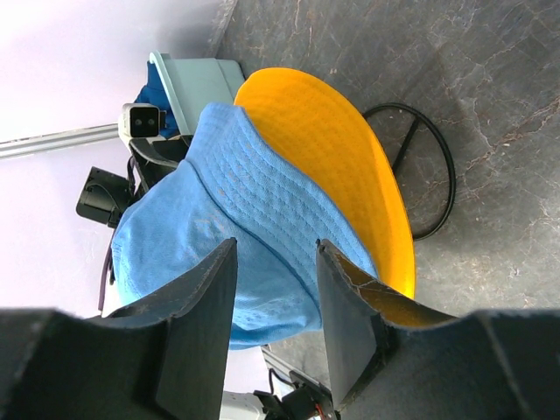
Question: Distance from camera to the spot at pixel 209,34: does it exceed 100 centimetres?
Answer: No

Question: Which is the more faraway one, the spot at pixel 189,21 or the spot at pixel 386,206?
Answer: The spot at pixel 189,21

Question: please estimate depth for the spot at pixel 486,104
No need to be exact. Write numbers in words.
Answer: Twenty-five centimetres

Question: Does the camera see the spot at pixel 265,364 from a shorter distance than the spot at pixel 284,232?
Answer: No

